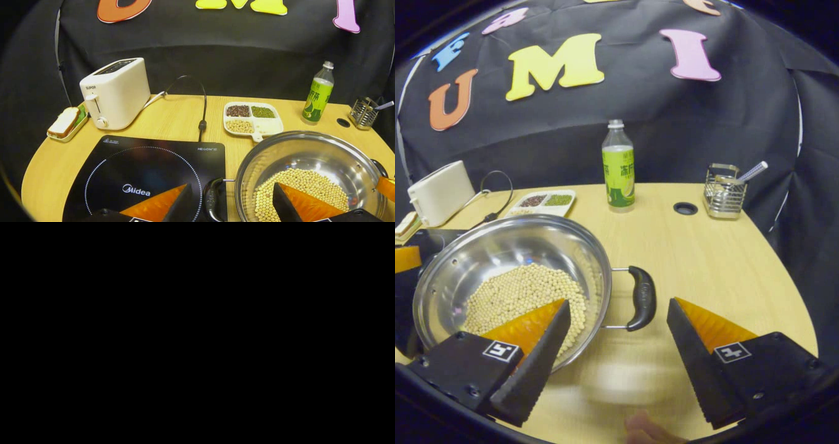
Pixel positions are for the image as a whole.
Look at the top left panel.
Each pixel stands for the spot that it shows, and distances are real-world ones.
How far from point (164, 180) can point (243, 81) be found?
0.51m

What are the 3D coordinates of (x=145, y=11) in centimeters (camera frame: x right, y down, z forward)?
(-23.7, -43.7, 50.3)

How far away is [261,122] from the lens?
1.246 ft

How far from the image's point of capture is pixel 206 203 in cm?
17.0

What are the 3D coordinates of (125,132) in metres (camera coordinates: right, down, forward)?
(-0.193, 0.060, 0.398)

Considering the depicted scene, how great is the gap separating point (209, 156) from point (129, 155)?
0.478 ft

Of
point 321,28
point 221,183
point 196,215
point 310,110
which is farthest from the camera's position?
point 321,28

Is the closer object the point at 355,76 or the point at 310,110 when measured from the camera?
the point at 310,110

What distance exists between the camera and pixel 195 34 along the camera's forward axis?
1.787ft

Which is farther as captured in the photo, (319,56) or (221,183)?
(319,56)

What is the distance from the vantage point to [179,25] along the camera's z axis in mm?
533

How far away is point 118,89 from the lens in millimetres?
364

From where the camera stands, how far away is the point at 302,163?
9.19 inches

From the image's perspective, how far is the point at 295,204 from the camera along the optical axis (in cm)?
8.6

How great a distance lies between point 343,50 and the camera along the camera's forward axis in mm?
422

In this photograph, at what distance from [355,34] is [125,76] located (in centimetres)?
86.9

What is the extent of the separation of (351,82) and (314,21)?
0.35 metres
